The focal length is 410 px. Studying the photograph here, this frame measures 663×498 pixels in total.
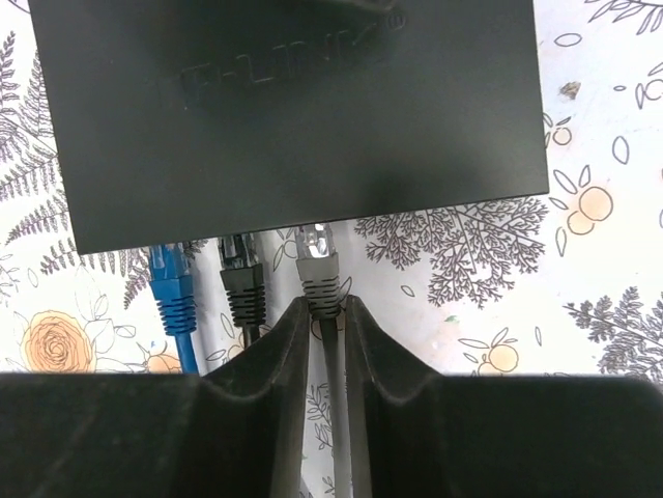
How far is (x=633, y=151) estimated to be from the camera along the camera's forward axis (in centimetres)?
12.7

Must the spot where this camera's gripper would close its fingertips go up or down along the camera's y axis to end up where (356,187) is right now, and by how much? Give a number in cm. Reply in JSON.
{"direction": "up", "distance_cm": 3.9}

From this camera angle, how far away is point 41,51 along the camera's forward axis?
14.0 centimetres

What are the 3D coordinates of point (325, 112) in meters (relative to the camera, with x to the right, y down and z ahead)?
(-0.002, -0.042, 0.121)

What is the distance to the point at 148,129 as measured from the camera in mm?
134

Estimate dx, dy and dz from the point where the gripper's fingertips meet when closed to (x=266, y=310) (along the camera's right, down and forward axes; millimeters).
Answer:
(-24, 3, 8)

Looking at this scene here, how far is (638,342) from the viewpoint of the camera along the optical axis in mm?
133

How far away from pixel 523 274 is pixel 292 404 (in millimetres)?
96

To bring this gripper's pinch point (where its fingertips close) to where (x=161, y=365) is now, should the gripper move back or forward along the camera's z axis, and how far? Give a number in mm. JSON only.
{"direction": "forward", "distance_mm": 26}

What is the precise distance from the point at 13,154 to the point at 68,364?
3.85 inches

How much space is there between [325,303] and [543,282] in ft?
0.245

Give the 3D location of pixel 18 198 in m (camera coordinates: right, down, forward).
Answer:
(-0.141, -0.025, 0.181)

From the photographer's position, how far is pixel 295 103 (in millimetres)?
123

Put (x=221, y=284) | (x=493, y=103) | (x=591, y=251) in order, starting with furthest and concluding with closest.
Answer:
(x=221, y=284) → (x=591, y=251) → (x=493, y=103)

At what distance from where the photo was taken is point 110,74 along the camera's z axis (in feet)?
0.443

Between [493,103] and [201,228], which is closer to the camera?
[493,103]

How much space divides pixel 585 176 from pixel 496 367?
0.071m

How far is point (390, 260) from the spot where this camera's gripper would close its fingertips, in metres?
0.028

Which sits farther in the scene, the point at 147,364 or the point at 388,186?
the point at 147,364

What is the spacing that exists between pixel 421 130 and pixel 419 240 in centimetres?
4.2

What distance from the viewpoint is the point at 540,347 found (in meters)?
0.140

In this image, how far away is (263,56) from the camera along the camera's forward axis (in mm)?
123

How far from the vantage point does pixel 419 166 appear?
117 millimetres

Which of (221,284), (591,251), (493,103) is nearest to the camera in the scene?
(493,103)

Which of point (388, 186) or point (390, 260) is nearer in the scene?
point (388, 186)

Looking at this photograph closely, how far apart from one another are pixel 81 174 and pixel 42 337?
0.093m

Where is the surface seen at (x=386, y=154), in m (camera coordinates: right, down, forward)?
(0.016, -0.029, 0.119)
